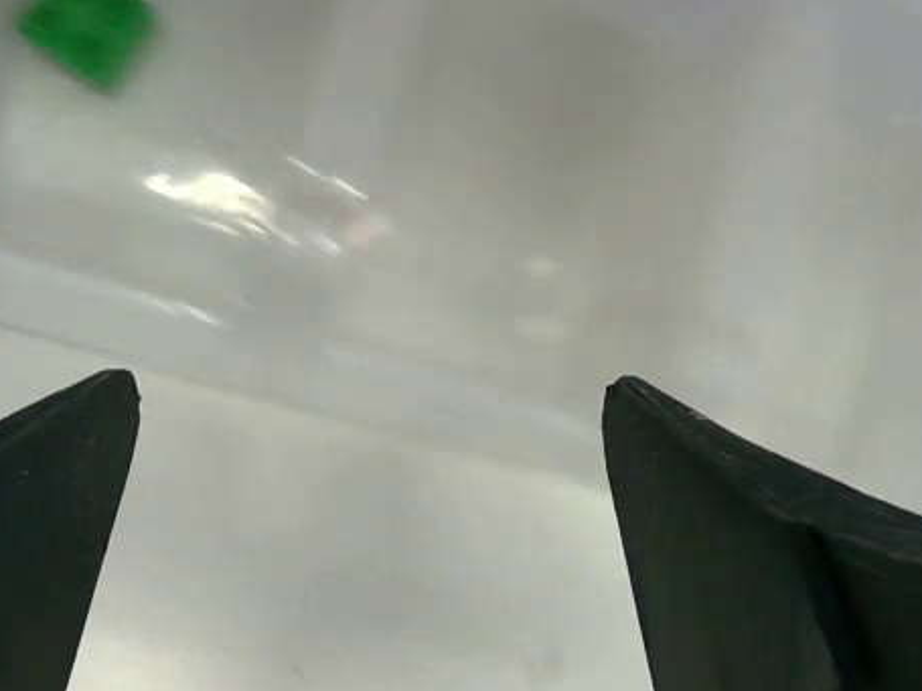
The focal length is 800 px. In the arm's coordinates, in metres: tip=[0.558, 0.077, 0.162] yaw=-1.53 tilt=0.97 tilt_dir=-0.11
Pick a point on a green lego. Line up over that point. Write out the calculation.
Green lego: pixel (84, 21)
Going straight down, the gripper lands at: (300, 377)
Error right in the picture ≈ -0.073 m
Error up in the picture ≈ 0.116 m
Picture right, in the arm's axes = (cos(yaw), sin(yaw)) = (cos(-1.53), sin(-1.53)) = (0.041, -0.999)
Picture up, in the arm's axes = (-sin(yaw), cos(yaw)) = (0.999, 0.041)
Move = error right · picture right + error up · picture up = -0.073 · (0.041, -0.999) + 0.116 · (0.999, 0.041) = (0.113, 0.078) m
Goal = tip + move = (0.558, 0.077) + (0.113, 0.078) = (0.671, 0.155) m
Distance to move = √(0.113² + 0.078²) = 0.137 m
Lined up already (within 0.02 m)? 0.137 ≥ 0.02, so no
